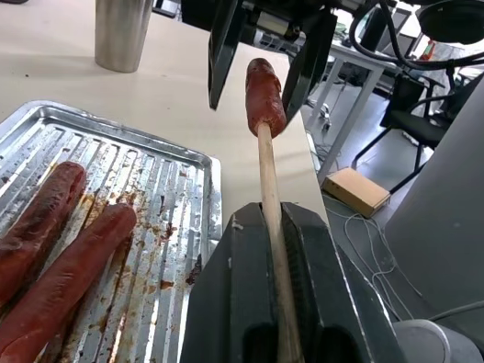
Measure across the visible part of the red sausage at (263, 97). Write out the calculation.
True size ≈ 1.4 cm
Endpoints: (246, 100), (279, 96)
Apparent size = √((279 - 246)² + (100 - 96)²) = 33 px
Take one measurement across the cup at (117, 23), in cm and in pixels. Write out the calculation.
True size ≈ 5.4 cm
Endpoints: (95, 19), (146, 30)
Apparent size = √((146 - 95)² + (30 - 19)²) = 52 px
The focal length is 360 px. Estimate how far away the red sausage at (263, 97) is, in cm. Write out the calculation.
Distance from the camera = focal length × true size / apparent size = 360 × 1.4 / 33 = 15.3 cm
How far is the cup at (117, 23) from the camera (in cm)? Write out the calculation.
Distance from the camera = focal length × true size / apparent size = 360 × 5.4 / 52 = 37.4 cm
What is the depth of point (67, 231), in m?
0.188
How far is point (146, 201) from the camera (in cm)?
22.9
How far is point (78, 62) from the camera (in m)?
0.400
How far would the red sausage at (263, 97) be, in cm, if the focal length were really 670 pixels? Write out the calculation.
Distance from the camera = focal length × true size / apparent size = 670 × 1.4 / 33 = 28.4 cm
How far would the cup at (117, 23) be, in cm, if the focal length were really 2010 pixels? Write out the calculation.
Distance from the camera = focal length × true size / apparent size = 2010 × 5.4 / 52 = 208.7 cm
